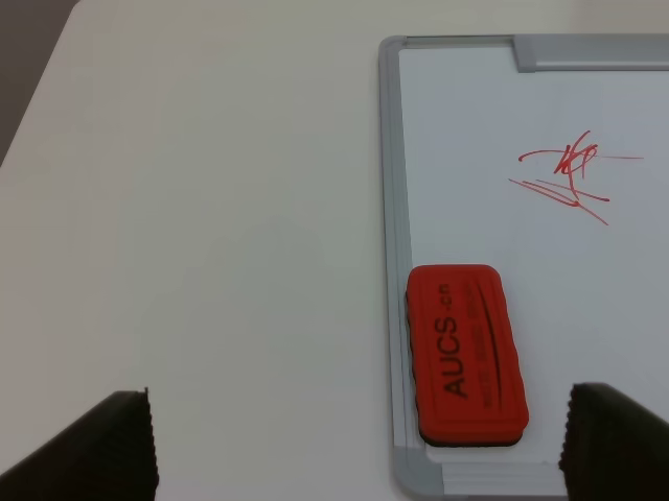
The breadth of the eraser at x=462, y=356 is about 5.5 cm.
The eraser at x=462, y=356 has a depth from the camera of 33.5 cm.
